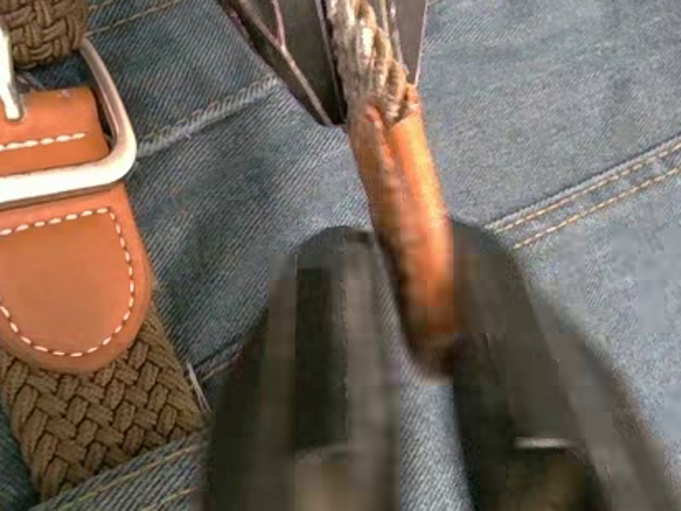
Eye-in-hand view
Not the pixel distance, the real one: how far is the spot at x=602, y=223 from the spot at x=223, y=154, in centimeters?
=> Around 10.8 centimeters, point to point.
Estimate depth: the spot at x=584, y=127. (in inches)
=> Estimated at 7.4 inches.
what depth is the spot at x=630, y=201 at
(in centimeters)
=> That's 18.5 centimeters.
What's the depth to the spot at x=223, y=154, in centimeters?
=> Roughly 15.3 centimeters from the viewpoint.
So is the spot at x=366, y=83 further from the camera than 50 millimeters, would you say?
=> yep
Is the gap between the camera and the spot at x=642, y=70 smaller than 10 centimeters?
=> nope
